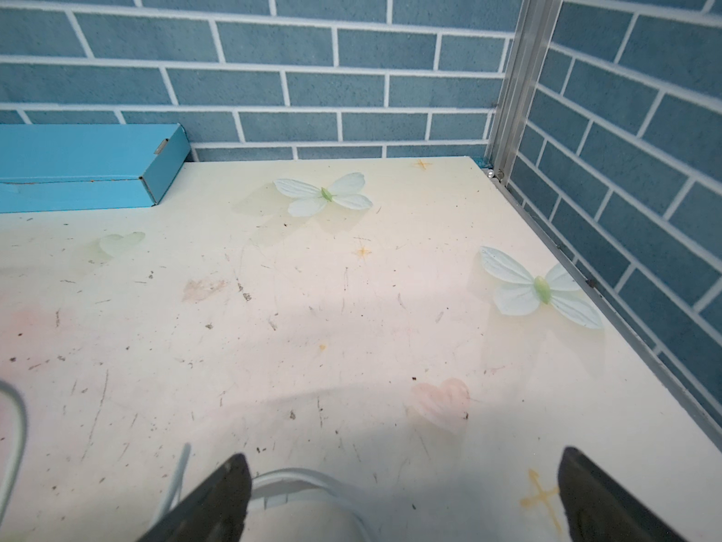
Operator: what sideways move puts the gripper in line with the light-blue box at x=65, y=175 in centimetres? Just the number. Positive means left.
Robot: 30.5
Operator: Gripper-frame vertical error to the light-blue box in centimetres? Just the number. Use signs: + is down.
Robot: -4.6
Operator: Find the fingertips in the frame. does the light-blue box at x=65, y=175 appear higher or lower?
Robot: higher
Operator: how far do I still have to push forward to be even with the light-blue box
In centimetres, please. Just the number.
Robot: 23.0
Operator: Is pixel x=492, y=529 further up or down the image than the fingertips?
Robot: down
